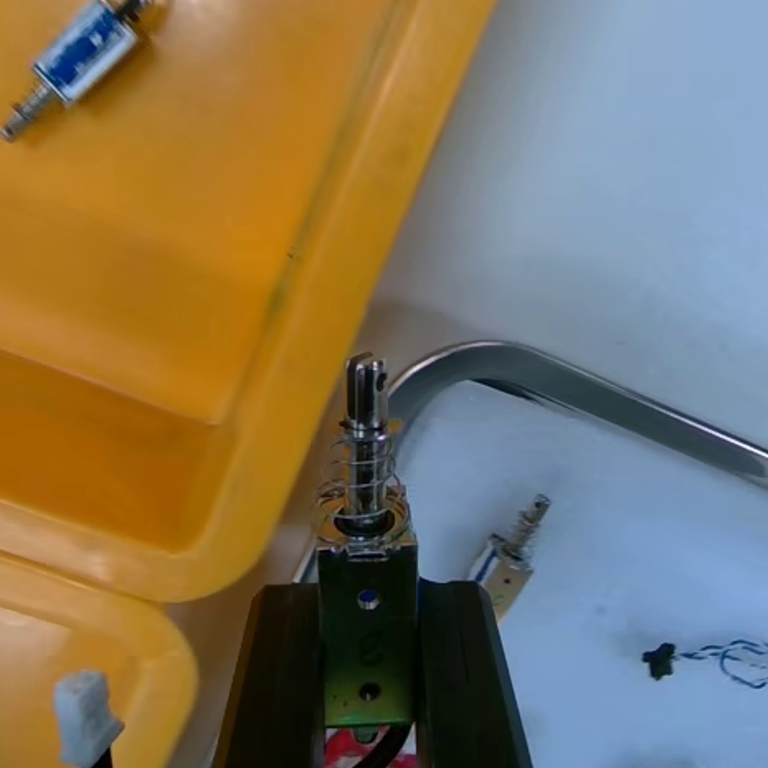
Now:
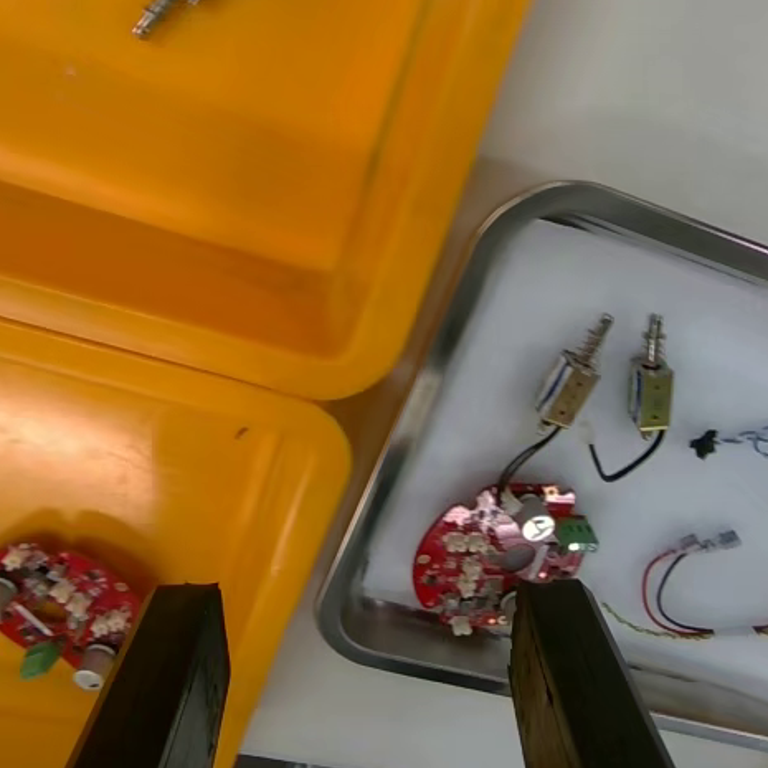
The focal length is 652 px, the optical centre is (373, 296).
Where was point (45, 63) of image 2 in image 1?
out of view
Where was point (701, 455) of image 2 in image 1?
[655, 674]
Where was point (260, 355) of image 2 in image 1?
[82, 542]
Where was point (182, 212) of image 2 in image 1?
[41, 341]
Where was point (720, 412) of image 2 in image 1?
[678, 618]
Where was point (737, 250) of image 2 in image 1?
[692, 434]
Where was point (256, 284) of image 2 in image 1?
[113, 438]
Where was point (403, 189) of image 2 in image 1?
[278, 344]
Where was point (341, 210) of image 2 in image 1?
[232, 353]
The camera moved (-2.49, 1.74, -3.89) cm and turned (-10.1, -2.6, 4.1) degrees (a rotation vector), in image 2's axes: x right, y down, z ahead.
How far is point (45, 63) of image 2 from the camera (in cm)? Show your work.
In image 1: out of view, so can't triangulate
Depth ≈ 23.6 cm
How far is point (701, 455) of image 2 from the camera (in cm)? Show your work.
In image 1: (655, 674)
Lens distortion: small
Without the rotation = (655, 674) rotated by (10.1, 2.6, -4.1) degrees = (688, 519)
Parallax in y = 519 - 455 = 64 px
Pixels from centre = 519 - 296 = 223 px
Depth = (focal length × move down - pixels from centre × move ahead) / parallax = (652 × 1.74 - 223 × (-3.89)) / 64 = (1134.48 - (-867.47)) / 64 = 2001.95 / 64 = 31.3 cm
